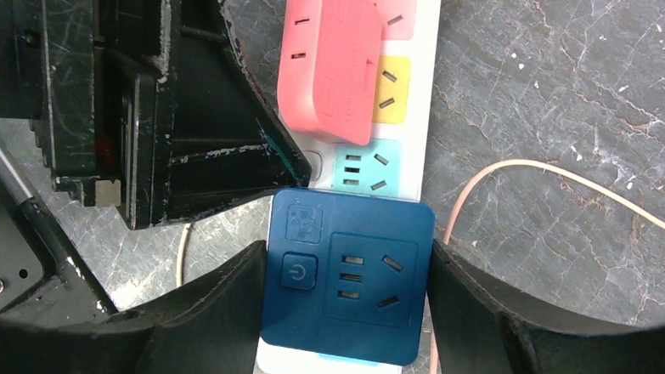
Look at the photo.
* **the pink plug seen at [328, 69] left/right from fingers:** Left: 7 mm.
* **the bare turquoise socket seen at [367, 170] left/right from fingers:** Right: 10 mm.
